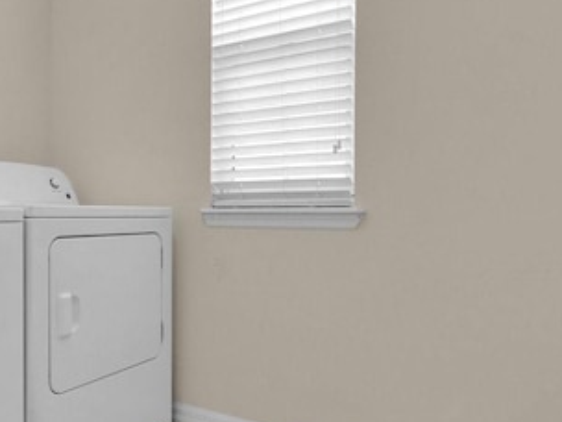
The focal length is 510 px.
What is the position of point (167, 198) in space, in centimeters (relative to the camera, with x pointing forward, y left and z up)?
(207, 48, 5)

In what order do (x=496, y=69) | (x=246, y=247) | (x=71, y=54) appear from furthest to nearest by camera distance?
(x=71, y=54) → (x=246, y=247) → (x=496, y=69)

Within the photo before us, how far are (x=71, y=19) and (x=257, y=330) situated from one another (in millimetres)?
1668

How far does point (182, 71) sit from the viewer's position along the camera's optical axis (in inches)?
80.1

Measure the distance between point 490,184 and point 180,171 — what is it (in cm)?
109

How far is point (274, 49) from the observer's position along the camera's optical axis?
188 cm

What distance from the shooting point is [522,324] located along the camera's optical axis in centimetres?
159

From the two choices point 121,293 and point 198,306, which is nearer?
point 121,293

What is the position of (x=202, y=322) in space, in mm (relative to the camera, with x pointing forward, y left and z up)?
(2004, 325, -448)

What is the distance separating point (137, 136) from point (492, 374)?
1542mm

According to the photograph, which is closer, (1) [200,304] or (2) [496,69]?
(2) [496,69]

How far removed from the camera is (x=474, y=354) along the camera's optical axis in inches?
64.6

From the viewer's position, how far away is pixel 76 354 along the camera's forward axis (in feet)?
4.91

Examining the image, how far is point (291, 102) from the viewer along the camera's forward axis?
6.11 feet

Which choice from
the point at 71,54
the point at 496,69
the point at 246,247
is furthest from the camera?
the point at 71,54

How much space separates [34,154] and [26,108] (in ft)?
0.71

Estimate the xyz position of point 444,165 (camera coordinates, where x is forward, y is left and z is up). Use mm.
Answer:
(1673, -474, 136)

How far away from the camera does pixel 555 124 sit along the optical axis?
1.56 meters

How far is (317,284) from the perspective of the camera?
183 cm

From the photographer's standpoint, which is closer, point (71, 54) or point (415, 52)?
point (415, 52)

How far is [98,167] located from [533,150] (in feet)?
5.38

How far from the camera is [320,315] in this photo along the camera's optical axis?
1823mm

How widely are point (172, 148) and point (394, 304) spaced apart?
3.37 feet
